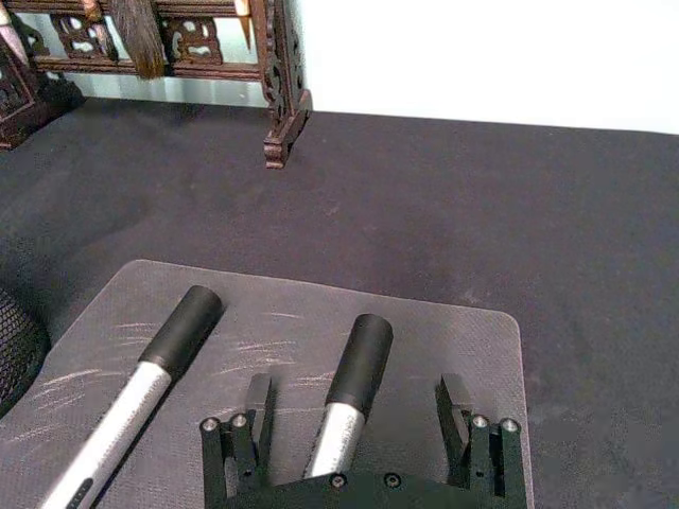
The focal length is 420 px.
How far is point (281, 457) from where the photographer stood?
170 mm

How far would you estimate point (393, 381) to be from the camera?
0.627ft

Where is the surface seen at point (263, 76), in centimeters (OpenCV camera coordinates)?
(-5.2, -12.6, 29.5)

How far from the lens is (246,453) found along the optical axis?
12.8 centimetres

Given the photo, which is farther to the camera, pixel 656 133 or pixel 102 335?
pixel 656 133

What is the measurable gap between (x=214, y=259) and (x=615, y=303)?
0.226m

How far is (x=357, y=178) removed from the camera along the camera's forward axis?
30.9cm

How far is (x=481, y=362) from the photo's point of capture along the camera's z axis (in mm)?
196

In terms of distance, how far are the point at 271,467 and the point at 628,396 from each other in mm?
157

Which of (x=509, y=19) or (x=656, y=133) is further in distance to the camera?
(x=656, y=133)

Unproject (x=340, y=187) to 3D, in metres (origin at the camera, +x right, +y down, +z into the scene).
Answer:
(0.002, -0.049, 0.303)

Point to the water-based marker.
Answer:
(361, 355)

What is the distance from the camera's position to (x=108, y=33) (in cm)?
32.5

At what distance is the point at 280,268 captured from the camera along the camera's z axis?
247 millimetres

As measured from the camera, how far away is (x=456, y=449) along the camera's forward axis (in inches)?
5.52

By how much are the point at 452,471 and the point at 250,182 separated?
9.15 inches

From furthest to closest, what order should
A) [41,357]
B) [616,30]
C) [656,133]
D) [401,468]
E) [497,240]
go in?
[656,133]
[616,30]
[497,240]
[41,357]
[401,468]
